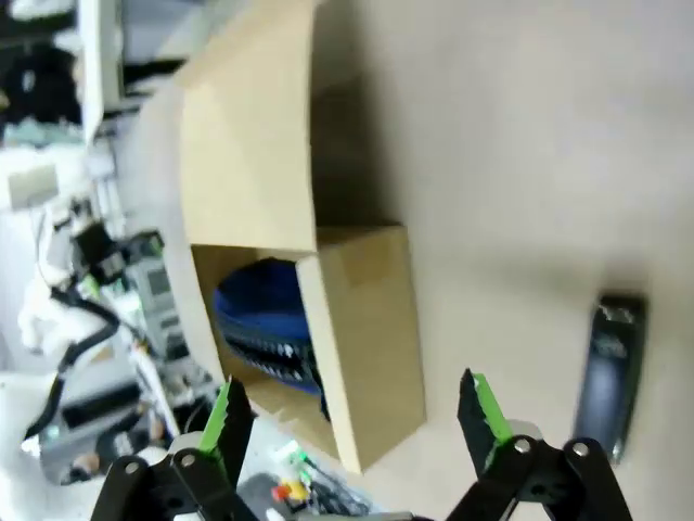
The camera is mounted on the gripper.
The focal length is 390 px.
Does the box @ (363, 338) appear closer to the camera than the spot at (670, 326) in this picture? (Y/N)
N.

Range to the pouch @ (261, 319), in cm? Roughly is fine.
From the viewpoint of this photo, the pouch @ (261, 319) is 32 centimeters away.

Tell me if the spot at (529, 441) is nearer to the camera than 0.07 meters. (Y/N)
N.

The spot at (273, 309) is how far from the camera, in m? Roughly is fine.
The spot at (273, 309) sits 0.33 meters from the camera.

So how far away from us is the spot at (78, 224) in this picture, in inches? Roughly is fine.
The spot at (78, 224) appears at a camera distance of 18 inches.

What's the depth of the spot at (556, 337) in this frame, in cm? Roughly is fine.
The distance between the lens and the spot at (556, 337) is 23 centimeters.

